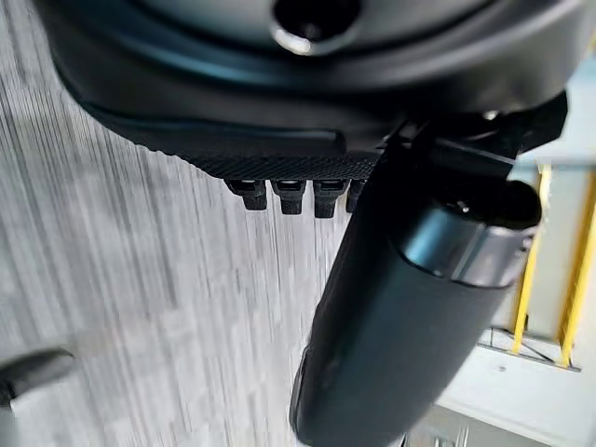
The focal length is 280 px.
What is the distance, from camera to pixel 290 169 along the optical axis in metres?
0.090

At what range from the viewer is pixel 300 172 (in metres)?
0.094

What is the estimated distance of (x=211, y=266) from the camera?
2.697 feet

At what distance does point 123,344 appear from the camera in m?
0.642

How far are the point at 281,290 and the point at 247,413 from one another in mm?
454

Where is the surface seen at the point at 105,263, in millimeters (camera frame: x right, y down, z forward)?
(-437, 59, 597)

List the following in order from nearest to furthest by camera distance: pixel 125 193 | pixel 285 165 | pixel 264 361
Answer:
pixel 285 165, pixel 125 193, pixel 264 361

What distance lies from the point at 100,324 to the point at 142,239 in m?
0.196

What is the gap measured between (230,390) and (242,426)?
0.173m

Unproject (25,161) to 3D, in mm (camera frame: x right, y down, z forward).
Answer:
(-490, -127, 474)

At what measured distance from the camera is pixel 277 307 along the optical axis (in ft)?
3.611

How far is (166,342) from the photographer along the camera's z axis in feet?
2.398

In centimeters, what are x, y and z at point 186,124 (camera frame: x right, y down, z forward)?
(-2.5, -2.2, 5.7)

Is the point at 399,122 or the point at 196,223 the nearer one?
the point at 399,122

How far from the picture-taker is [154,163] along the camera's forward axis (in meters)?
0.654

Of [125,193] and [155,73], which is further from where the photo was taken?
[125,193]

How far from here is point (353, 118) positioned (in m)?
0.053

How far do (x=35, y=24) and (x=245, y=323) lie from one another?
866 mm

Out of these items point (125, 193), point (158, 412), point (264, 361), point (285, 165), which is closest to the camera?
point (285, 165)

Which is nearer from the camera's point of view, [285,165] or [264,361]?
[285,165]

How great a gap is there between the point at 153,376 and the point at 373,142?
2.813ft

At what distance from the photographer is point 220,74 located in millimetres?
47

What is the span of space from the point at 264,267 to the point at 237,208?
9.82 inches
